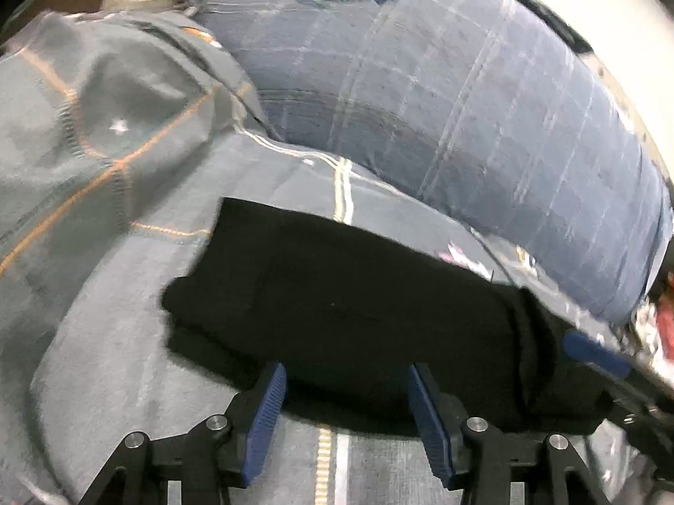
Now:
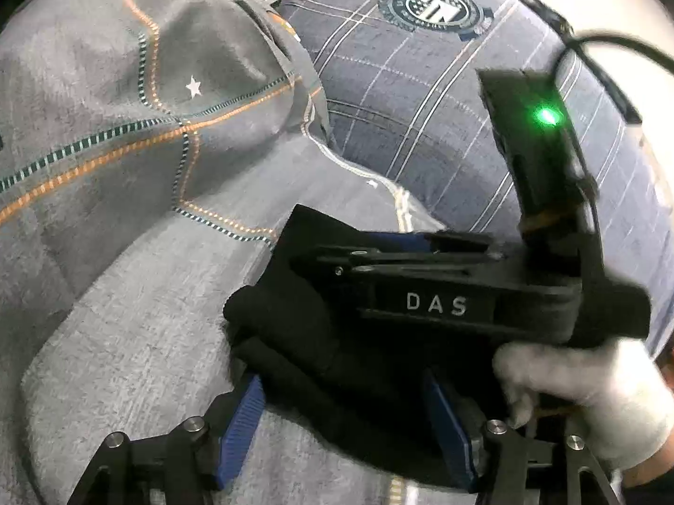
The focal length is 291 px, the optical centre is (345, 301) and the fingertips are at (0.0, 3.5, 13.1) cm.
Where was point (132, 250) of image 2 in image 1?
[95, 273]
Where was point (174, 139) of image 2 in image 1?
[106, 179]
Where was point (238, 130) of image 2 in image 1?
[164, 150]
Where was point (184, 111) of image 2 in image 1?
[114, 149]
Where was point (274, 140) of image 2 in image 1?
[208, 145]
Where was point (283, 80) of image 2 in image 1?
[200, 92]
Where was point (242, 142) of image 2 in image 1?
[170, 160]
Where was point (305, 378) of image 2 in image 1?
[230, 358]
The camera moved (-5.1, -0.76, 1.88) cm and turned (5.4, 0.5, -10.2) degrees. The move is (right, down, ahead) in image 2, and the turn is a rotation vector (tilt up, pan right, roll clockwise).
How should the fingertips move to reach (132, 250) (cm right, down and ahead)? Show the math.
In image 1: (95, 273)
Lens distortion: too large to triangulate
Depth by eye ≈ 12.2 cm
Right of the camera ≈ -11.2 cm
Down from the camera ≈ -2.7 cm
Offset = (right, down, depth) − fingertips = (-11.2, -2.7, 12.2) − (0.0, 3.5, 13.1) = (-11.2, -6.2, -0.9) cm
Between the fingers? no
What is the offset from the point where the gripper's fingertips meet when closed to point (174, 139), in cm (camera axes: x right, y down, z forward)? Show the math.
In image 1: (106, 179)
Lens distortion: too large to triangulate
Depth by eye ≈ 12.0 cm
Right of the camera ≈ -9.3 cm
Down from the camera ≈ -8.8 cm
Offset = (right, down, depth) − fingertips = (-9.3, -8.8, 12.0) − (0.0, 3.5, 13.1) = (-9.3, -12.3, -1.1) cm
Between the fingers? no
